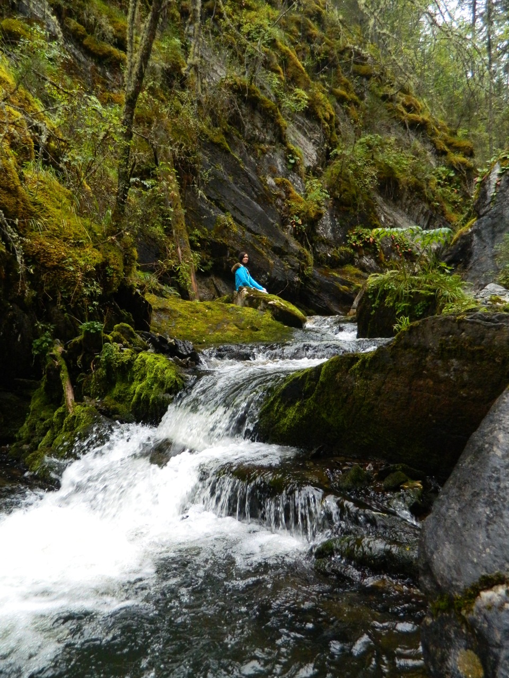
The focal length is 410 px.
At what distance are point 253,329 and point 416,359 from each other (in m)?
6.30

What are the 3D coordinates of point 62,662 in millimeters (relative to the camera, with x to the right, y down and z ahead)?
(-1070, 1801, 2279)

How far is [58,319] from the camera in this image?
6379 mm

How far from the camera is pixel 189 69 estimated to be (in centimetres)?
1427

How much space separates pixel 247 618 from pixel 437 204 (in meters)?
22.5

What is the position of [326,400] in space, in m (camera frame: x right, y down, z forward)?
(0.78, 0.67, 4.46)

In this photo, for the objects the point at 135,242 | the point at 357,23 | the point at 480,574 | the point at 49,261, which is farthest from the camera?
the point at 357,23

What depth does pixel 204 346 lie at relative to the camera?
8.75 m

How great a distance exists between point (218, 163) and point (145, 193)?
19.7 ft

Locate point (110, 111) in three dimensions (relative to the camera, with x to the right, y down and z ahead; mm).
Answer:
(-2450, -3862, 6945)

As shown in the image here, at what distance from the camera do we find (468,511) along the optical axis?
7.01 ft

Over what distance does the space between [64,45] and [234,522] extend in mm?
14853

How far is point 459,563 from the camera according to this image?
1.97 meters

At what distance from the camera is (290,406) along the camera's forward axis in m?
4.96

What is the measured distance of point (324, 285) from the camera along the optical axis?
50.9ft

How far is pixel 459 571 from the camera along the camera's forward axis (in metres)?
1.95

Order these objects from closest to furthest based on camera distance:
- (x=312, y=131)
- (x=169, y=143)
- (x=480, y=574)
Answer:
(x=480, y=574) < (x=169, y=143) < (x=312, y=131)

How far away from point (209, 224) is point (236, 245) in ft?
3.74

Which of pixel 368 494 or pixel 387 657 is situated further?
pixel 368 494

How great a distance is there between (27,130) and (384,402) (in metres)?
6.01

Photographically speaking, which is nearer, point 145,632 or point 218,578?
point 145,632

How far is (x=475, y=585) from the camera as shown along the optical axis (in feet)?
6.07
